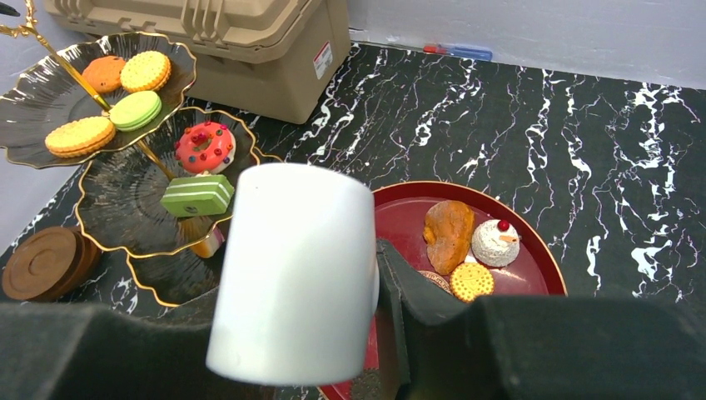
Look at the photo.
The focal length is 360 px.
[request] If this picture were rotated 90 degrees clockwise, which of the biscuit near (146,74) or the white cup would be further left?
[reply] the white cup
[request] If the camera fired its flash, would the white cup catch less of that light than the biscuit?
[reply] no
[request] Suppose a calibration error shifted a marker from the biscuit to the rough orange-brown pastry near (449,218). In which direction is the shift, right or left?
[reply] right
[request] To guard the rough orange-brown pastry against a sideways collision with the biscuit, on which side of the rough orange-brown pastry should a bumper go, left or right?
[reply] left
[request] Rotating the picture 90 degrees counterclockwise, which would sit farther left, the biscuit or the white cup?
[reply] the biscuit
